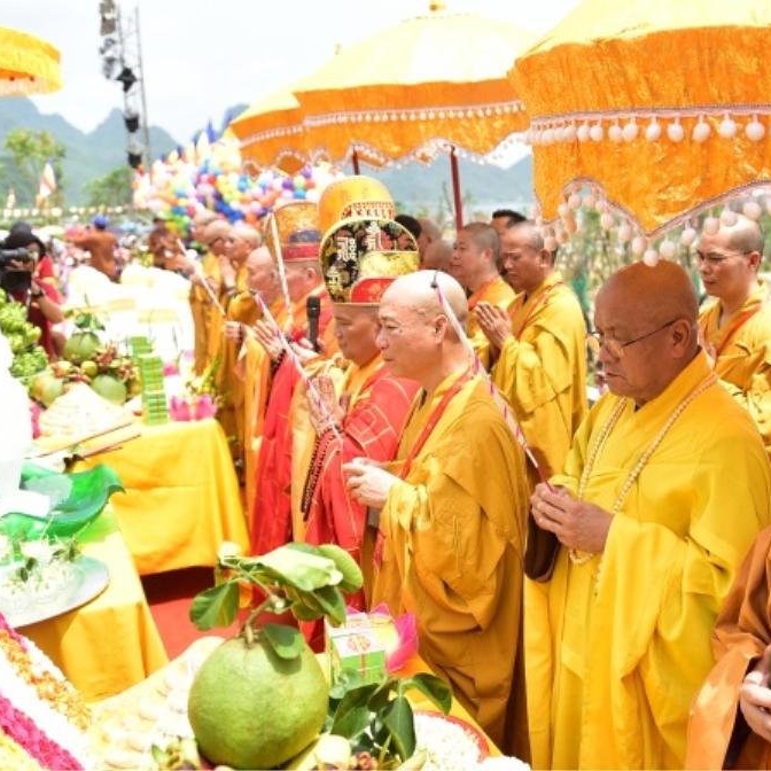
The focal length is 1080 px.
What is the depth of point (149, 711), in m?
2.219
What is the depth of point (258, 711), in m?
1.724
